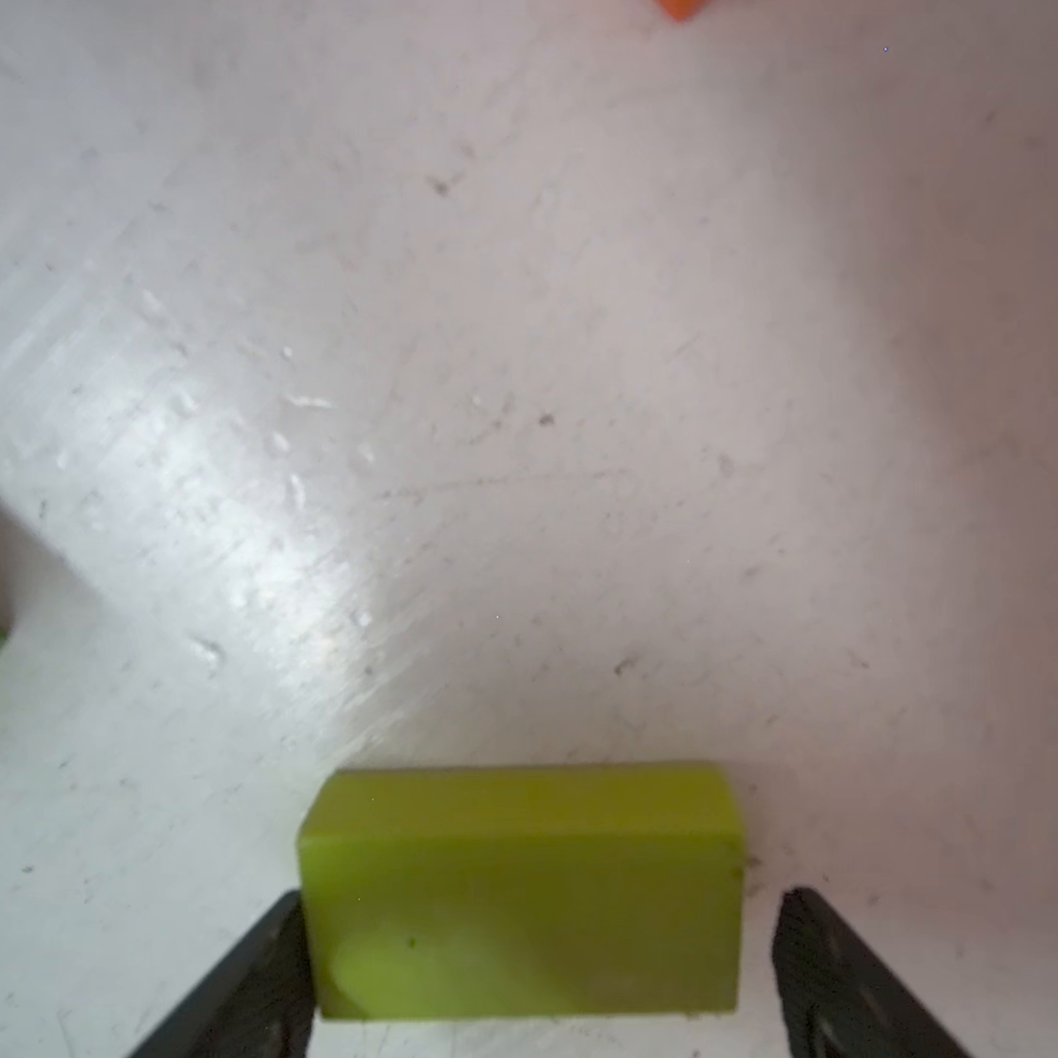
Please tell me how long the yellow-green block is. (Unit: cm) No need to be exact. 6
